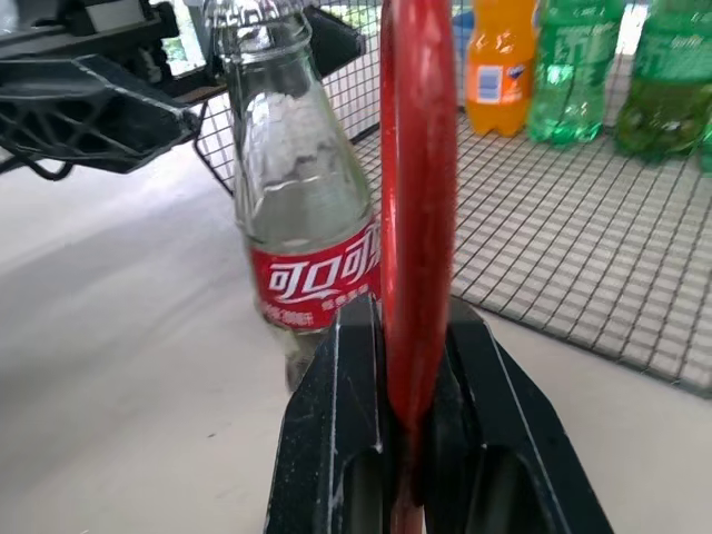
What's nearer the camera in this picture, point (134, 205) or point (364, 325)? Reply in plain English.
Pretty sure it's point (364, 325).
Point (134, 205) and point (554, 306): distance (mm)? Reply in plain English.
They're about 361 mm apart.
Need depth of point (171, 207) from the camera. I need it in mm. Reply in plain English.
The camera is 390 mm from point (171, 207).
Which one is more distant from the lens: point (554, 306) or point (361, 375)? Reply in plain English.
Point (554, 306) is the more distant one.
